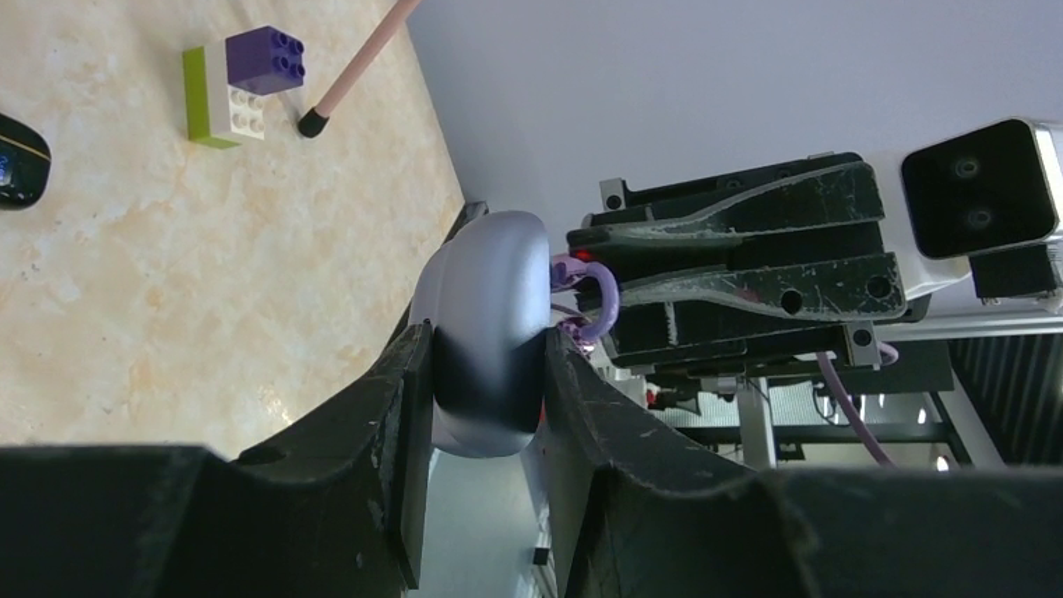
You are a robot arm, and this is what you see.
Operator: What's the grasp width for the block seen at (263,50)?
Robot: 0.049 meters.
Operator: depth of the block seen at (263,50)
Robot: 0.393 meters.
